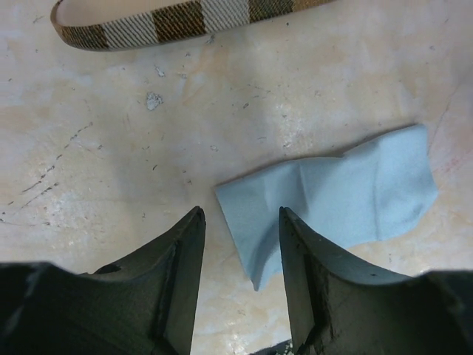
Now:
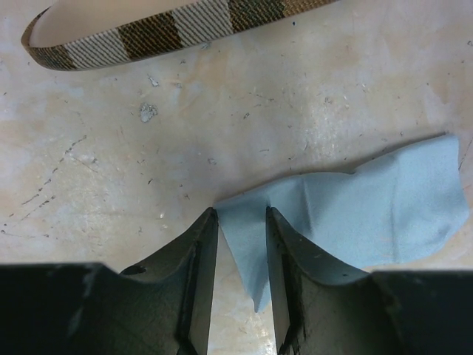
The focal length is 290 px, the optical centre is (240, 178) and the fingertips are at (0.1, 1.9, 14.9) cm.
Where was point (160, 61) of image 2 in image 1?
[167, 52]
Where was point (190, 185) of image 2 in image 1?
[192, 171]
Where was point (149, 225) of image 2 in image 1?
[153, 210]
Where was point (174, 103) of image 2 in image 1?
[179, 92]
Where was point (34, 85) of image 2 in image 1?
[41, 72]
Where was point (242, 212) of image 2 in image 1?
[242, 196]
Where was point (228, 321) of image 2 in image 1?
[228, 303]
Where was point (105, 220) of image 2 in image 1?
[109, 207]
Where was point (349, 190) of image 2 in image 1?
[338, 173]
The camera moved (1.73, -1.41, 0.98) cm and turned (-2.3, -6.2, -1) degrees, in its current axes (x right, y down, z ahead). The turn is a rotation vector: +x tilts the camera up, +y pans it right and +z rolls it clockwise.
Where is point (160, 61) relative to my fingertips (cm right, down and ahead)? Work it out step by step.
Same point in image 1: (167, 52)
Lens distortion: small
Without the rotation = (167, 52) rotated by (2.3, 6.2, 1) degrees = (201, 40)
Disparity in x = 201 - 160 = 41 px
Pixels from centre = 201 - 240 = -39 px
Depth = (focal length · move right - pixels from centre · move ahead) / disparity = (290 · 1.73 - (-39) · 0.98) / 41 = (501.7 - (-38.22)) / 41 = 539.92 / 41 = 13.2 cm
Right of the camera = (x - centre x) · depth / focal length = (160 - 240) · 13.2 / 290 = -3.6 cm
Down from the camera = (y - centre y) · depth / focal length = (61 - 178) · 13.2 / 290 = -5.3 cm
From the fingertips = (right, down, depth) - fingertips = (-3.6, -5.3, 13.2) - (0.1, 1.9, 14.9) = (-3.7, -7.2, -1.7) cm
Is that point where the fingertips would close? no
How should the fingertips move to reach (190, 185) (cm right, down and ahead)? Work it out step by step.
Same point in image 1: (192, 171)
Lens distortion: small
Without the rotation = (192, 171) rotated by (2.3, 6.2, 1) degrees = (224, 159)
Disparity in x = 224 - 190 = 34 px
Pixels from centre = 224 - 240 = -16 px
Depth = (focal length · move right - pixels from centre · move ahead) / disparity = (290 · 1.73 - (-16) · 0.98) / 34 = (501.7 - (-15.68)) / 34 = 517.38 / 34 = 15.2 cm
Right of the camera = (x - centre x) · depth / focal length = (190 - 240) · 15.2 / 290 = -2.6 cm
Down from the camera = (y - centre y) · depth / focal length = (185 - 178) · 15.2 / 290 = 0.4 cm
From the fingertips = (right, down, depth) - fingertips = (-2.6, 0.4, 15.2) - (0.1, 1.9, 14.9) = (-2.7, -1.5, 0.3) cm
Is that point where the fingertips would close? maybe
